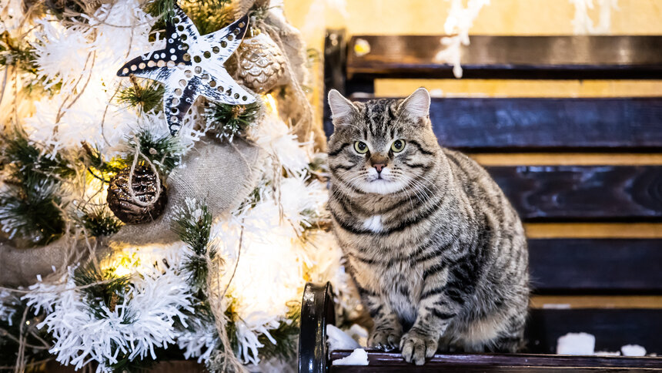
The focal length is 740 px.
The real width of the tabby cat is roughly 19 centimetres.
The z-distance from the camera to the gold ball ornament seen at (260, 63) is 82 centimetres.
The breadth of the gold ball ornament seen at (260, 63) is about 6 centimetres.
